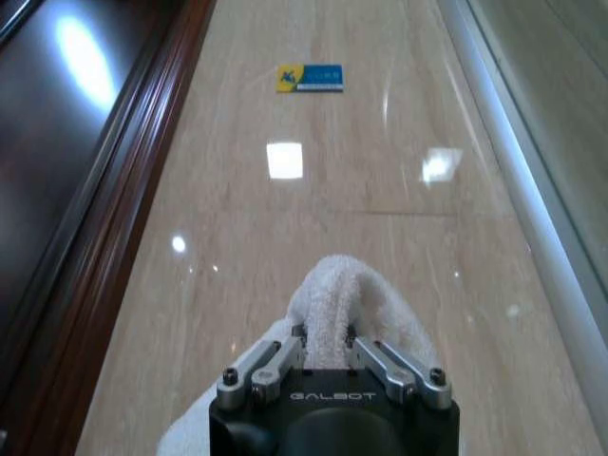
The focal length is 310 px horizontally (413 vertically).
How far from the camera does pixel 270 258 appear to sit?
412 mm

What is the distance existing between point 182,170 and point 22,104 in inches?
21.44

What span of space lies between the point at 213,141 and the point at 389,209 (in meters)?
0.29

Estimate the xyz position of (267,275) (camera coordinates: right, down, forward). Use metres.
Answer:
(-0.050, 0.044, 0.400)

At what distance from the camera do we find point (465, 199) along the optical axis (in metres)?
0.45

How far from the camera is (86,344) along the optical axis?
13.13 inches

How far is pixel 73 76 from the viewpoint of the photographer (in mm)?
767

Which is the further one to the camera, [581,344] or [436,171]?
[436,171]

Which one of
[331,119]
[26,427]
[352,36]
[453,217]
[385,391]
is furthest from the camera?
[352,36]

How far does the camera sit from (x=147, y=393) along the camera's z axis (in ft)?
1.09

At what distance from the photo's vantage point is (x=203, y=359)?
34.9cm

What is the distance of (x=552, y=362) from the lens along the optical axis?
339mm

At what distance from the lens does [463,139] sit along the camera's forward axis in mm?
509

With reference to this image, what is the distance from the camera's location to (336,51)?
0.61 meters

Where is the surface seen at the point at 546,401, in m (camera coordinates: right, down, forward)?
(0.253, 0.135, 0.321)

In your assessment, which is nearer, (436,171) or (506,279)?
(506,279)

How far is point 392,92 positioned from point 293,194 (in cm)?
24.9

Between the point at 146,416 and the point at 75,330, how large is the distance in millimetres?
113

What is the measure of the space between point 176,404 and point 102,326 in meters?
0.11

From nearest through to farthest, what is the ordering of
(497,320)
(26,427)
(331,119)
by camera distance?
(26,427), (497,320), (331,119)

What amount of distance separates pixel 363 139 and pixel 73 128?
624 millimetres

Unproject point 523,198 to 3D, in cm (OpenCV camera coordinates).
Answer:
(30.6, -3.4, 43.1)
